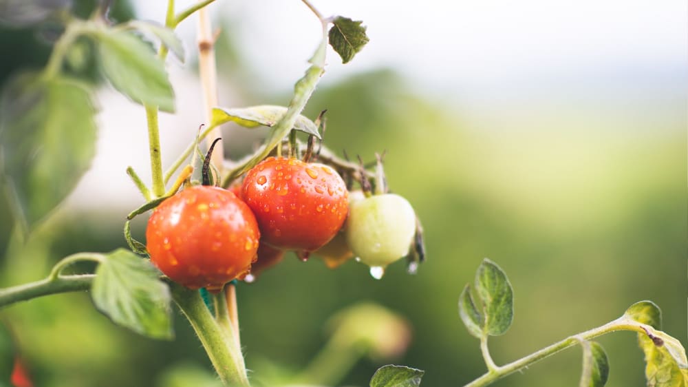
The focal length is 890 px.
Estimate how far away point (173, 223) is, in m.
0.259
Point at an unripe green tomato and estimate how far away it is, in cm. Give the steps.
Location: (380, 228)
Edge pixels: (361, 261), (400, 196)
Size in the image = √((400 - 361)² + (261 - 196)²) = 76 px
Actual size ≈ 2.7 cm
Distance from the camera = focal length · actual size / size in the image = 890 · 2.7 / 76 = 31.6 cm
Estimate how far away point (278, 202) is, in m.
0.284
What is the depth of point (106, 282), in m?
0.231
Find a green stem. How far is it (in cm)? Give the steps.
Location: (554, 350)
Edge pixels: (465, 385), (637, 322)
Size in the image = √((637 - 465)² + (385 - 322)²) = 183 px
Actual size ≈ 5.6 cm
Distance from the camera = focal length · actual size / size in the image = 890 · 5.6 / 183 = 27.2 cm
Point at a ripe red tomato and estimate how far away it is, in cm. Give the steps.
Location: (202, 237)
Edge pixels: (146, 237), (259, 238)
Size in the image = √((259 - 146)² + (238 - 237)²) = 113 px
Actual size ≈ 3.3 cm
Distance from the camera = focal length · actual size / size in the image = 890 · 3.3 / 113 = 26.0 cm
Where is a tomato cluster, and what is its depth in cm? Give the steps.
Location: (274, 225)
Edge pixels: (146, 235), (412, 213)
Size in the image = √((412 - 146)² + (235 - 213)²) = 267 px
Actual size ≈ 8.6 cm
Distance from the camera = focal length · actual size / size in the image = 890 · 8.6 / 267 = 28.7 cm
